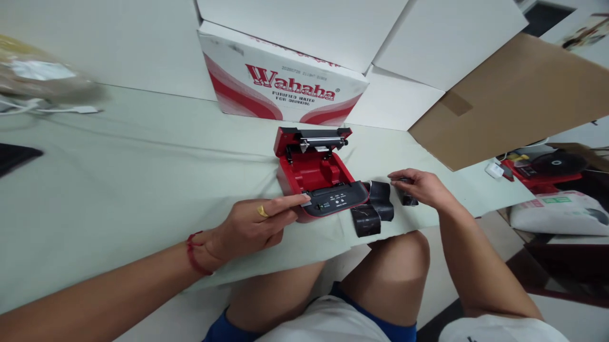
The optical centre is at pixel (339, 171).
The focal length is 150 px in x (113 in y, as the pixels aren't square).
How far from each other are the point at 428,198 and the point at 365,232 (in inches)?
6.11

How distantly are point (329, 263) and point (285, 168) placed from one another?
702 millimetres

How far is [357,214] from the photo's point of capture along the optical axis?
325 millimetres

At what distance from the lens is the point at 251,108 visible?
37.8cm

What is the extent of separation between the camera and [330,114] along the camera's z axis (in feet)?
1.483

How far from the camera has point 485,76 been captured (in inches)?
18.62

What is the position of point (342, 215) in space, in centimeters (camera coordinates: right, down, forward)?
(0.6, 12.5, 32.5)

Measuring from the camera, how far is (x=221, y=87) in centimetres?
31.5

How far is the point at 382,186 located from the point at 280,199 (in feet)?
0.928

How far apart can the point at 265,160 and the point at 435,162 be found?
641 millimetres

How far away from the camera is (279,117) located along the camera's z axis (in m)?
0.424

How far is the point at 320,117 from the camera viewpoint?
1.507ft

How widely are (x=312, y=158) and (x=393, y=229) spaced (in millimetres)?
287

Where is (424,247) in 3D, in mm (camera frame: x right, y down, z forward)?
(196, 234, 347)

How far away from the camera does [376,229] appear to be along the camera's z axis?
12.76 inches

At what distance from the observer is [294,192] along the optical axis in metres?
0.234

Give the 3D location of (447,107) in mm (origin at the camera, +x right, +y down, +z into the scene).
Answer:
(396, -311, 550)

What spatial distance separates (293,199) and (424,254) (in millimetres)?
353
